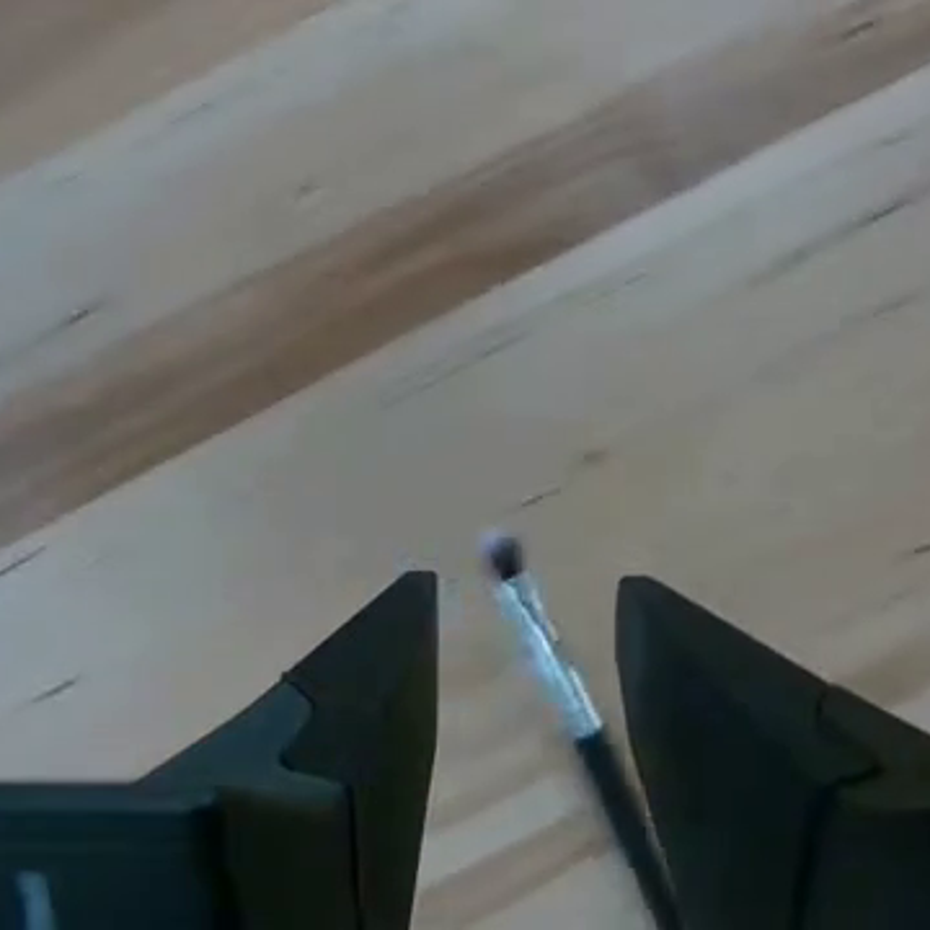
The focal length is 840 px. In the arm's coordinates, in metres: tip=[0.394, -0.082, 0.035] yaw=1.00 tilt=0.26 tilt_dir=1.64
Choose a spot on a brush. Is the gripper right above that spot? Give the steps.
Brush: at (520, 603)
Spot straight below the gripper: (495, 561)
Gap right in the picture ≈ 0.005 m
Gap up in the picture ≈ -0.008 m
Picture right, in the arm's axes = (cos(yaw), sin(yaw)) = (cos(1.00), sin(1.00)) = (0.540, 0.841)
Picture up, in the arm's axes = (-sin(yaw), cos(yaw)) = (-0.841, 0.540)
Move = gap right × picture right + gap up × picture up = 0.005 × (0.540, 0.841) + (-0.008) × (-0.841, 0.540) = (0.009, 0.000) m
Goal = tip + move = (0.394, -0.082) + (0.009, 0.000) = (0.403, -0.082) m
Distance to move = √(0.009² + 0.000²) = 0.009 m
Lined up (within 0.02 m)? 0.009 < 0.02, so yes
